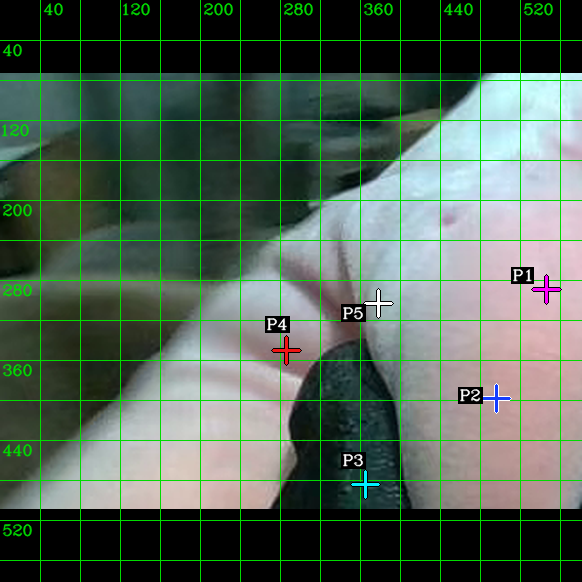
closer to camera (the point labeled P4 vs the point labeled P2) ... point labeled P2
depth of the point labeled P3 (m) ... 0.06
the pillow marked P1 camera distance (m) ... 0.06
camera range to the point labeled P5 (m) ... 0.07
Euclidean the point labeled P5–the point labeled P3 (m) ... 0.02
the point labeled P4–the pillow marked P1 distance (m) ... 0.06
